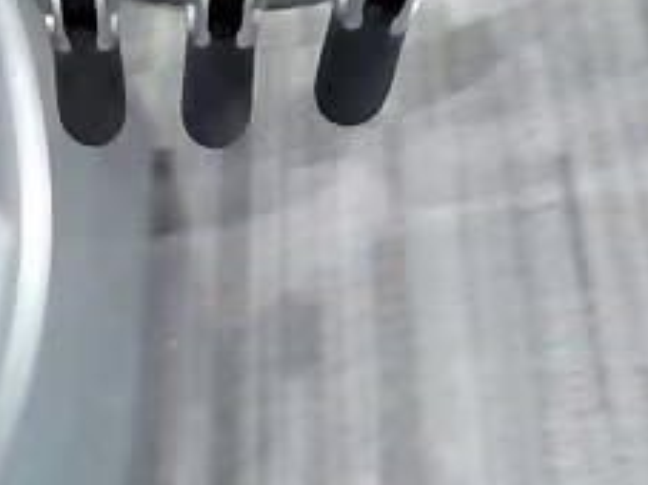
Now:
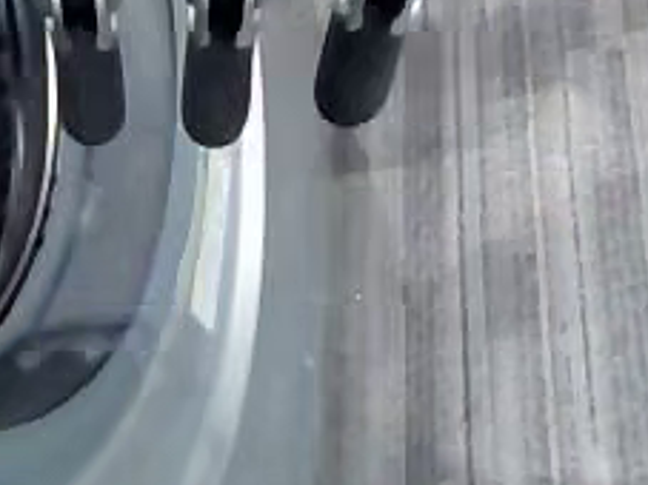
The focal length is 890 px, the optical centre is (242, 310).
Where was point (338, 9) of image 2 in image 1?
on the gripper
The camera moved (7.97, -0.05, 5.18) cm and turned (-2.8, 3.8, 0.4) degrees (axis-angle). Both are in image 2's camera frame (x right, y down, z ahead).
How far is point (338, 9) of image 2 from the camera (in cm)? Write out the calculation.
Match in image 1: it moves with the camera, so can't triangulate
Depth ~ 16.8 cm
